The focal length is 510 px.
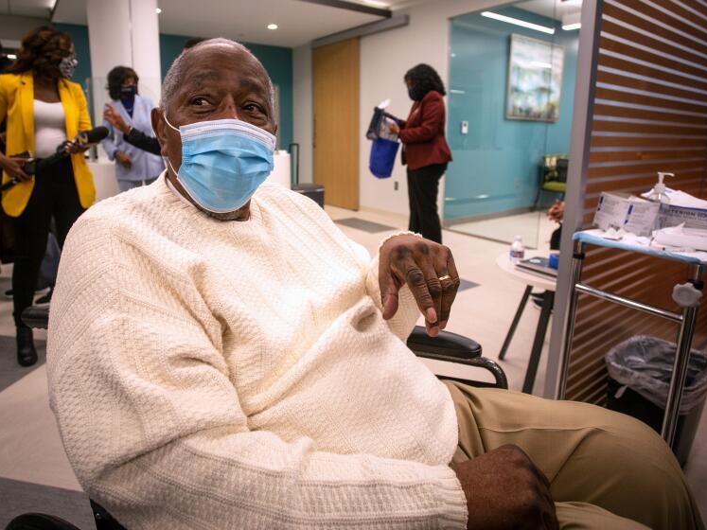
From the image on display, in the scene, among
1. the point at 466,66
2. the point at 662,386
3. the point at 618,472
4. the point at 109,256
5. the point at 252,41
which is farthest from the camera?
the point at 252,41

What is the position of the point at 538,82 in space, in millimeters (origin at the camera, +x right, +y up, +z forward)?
(2078, 2050, 5636)

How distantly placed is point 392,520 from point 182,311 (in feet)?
1.33

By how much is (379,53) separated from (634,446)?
21.1ft

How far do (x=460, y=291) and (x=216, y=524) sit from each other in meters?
3.06

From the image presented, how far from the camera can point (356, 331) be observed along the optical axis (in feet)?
3.02

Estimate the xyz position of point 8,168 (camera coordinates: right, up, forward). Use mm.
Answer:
(-1491, 416, 2228)

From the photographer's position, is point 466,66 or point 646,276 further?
point 466,66

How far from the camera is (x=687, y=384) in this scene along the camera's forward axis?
1.69m

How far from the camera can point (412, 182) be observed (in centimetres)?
428

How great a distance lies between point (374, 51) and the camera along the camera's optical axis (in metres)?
6.62

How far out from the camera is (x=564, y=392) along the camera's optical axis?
66.1 inches

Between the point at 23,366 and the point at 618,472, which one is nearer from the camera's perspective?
the point at 618,472

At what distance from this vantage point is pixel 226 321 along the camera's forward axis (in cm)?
80

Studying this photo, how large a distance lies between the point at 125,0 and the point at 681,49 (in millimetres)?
3985

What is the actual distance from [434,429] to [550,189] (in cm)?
573

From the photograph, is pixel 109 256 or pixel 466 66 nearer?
pixel 109 256

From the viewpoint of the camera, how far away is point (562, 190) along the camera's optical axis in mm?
5915

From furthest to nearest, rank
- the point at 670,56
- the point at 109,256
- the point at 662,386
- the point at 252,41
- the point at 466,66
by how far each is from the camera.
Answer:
the point at 252,41
the point at 466,66
the point at 670,56
the point at 662,386
the point at 109,256

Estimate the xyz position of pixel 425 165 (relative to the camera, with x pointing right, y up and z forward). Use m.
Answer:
(0.59, 0.81, 4.10)

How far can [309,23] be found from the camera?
6696 mm

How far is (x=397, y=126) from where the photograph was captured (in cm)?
427

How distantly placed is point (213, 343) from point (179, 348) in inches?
3.8
